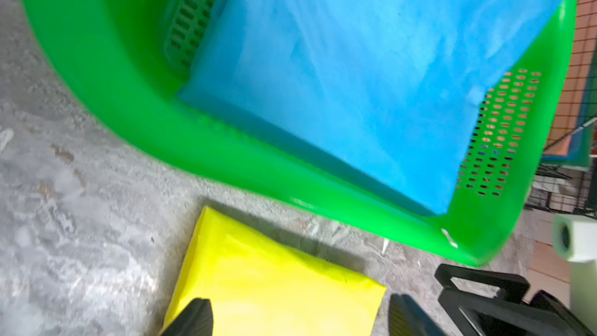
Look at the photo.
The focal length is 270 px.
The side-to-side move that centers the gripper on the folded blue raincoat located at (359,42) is 3.4 cm right.
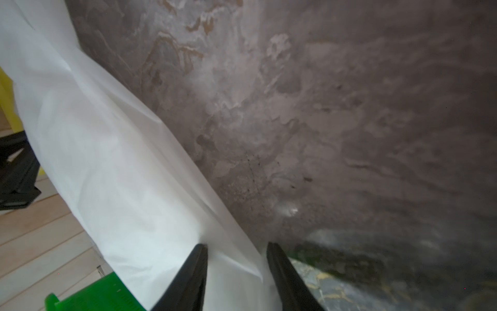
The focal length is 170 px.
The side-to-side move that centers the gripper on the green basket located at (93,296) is 22.4 cm left.
